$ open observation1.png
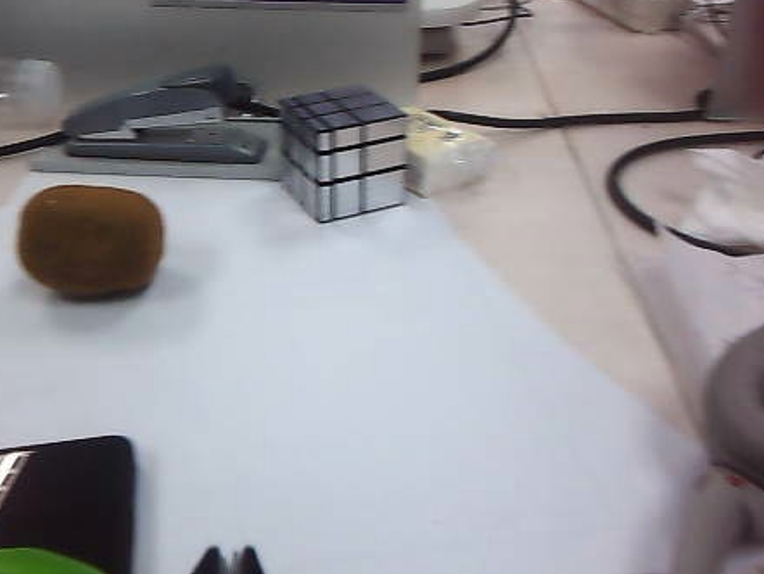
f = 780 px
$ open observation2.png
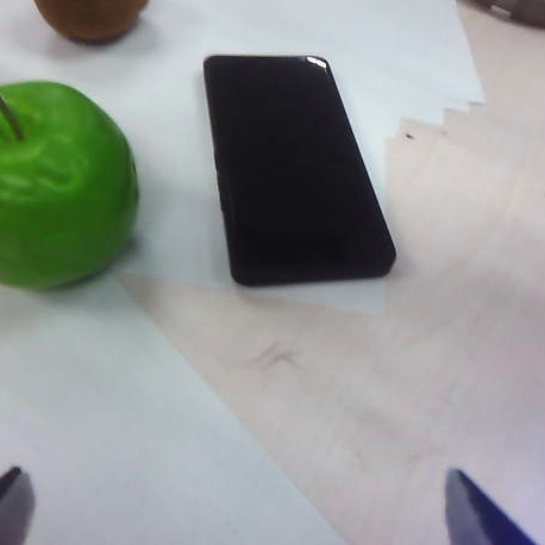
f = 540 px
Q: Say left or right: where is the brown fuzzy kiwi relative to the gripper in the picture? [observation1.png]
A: left
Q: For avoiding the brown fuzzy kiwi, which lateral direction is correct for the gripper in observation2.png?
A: right
